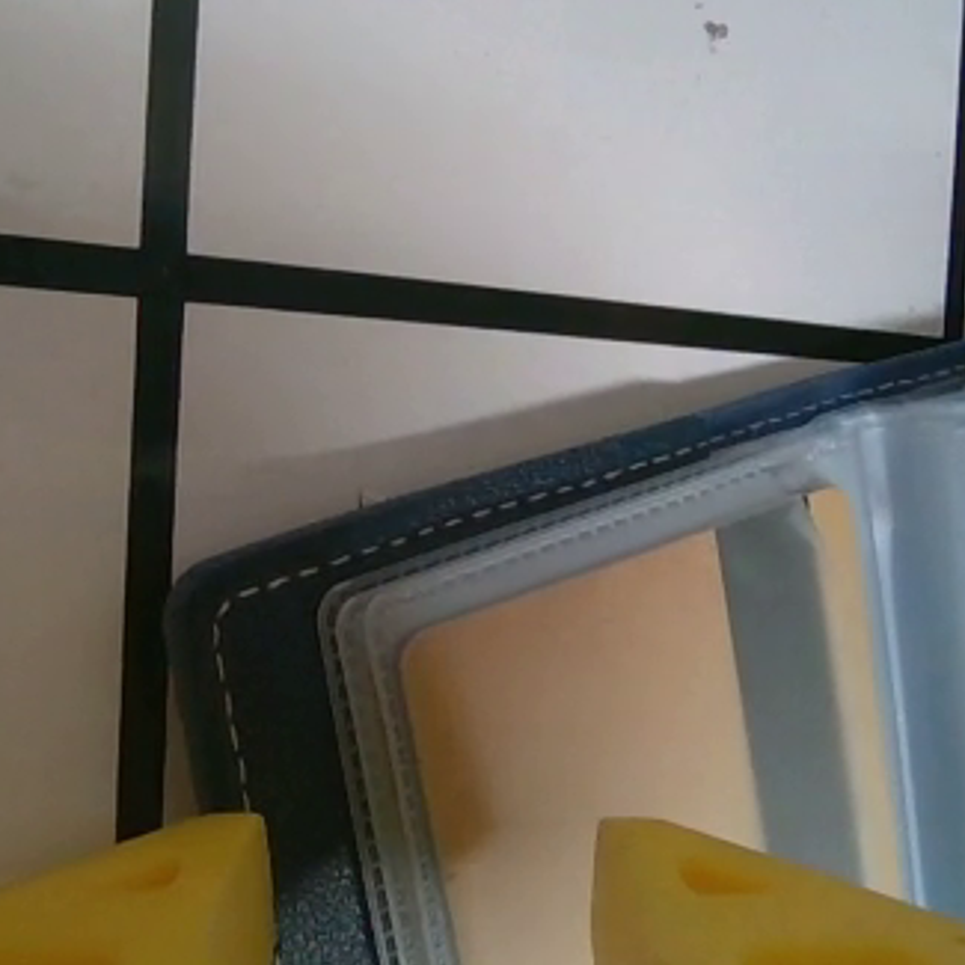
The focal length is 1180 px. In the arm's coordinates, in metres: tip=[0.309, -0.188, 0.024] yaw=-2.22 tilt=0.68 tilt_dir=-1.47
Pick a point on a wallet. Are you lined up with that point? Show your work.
Wallet: pixel (253, 672)
Where the gripper would land if lowered straight down: (395, 846)
Error right in the picture ~ -0.012 m
Error up in the picture ~ 0.016 m
Picture right, in the arm's axes = (cos(yaw), sin(yaw)) = (cos(-2.22), sin(-2.22)) = (-0.605, -0.797)
Picture up, in the arm's axes = (-sin(yaw), cos(yaw)) = (0.797, -0.605)
Move = error right * picture right + error up * picture up = -0.012 * (-0.605, -0.797) + 0.016 * (0.797, -0.605) = (0.020, 0.000) m
Target = tip + move = (0.309, -0.188) + (0.020, 0.000) = (0.329, -0.188) m
Distance to move = sqrt(0.020**2 + 0.000**2) = 0.02000 m
Lined up (within 0.02 m)? 0.02000 >= 0.02, so no
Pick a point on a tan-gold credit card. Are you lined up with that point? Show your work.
Tan-gold credit card: pixel (619, 723)
Where the gripper would land if lowered straight down: (395, 846)
Error right in the picture ~ 0.023 m
Error up in the picture ~ 0.008 m
Picture right, in the arm's axes = (cos(yaw), sin(yaw)) = (cos(-2.22), sin(-2.22)) = (-0.605, -0.797)
Picture up, in the arm's axes = (-sin(yaw), cos(yaw)) = (0.797, -0.605)
Move = error right * picture right + error up * picture up = 0.023 * (-0.605, -0.797) + 0.008 * (0.797, -0.605) = (-0.008, -0.023) m
Target = tip + move = (0.309, -0.188) + (-0.008, -0.023) = (0.301, -0.211) m
Distance to move = sqrt((-0.008)**2 + (-0.023)**2) = 0.024 m
Lined up (within 0.02 m)? 0.024 >= 0.02, so no
